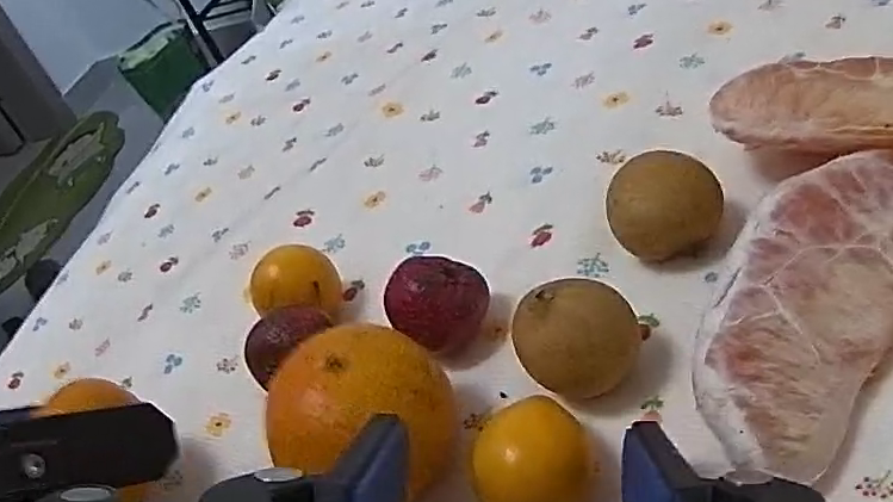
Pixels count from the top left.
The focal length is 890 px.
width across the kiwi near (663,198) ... 2.7 centimeters
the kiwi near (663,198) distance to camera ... 20.3 centimeters
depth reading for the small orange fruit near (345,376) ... 17.6 centimeters
